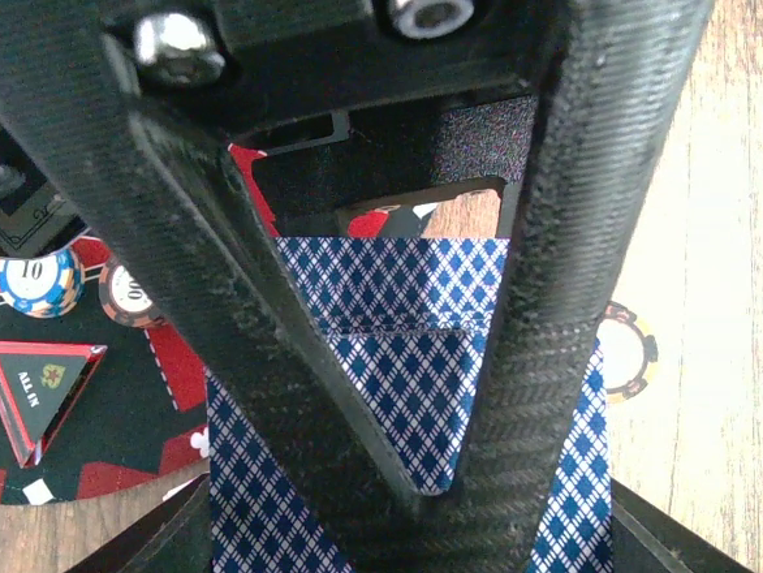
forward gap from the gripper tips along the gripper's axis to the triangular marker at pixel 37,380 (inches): 6
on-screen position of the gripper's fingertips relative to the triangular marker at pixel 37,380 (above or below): below
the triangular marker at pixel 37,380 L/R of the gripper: left
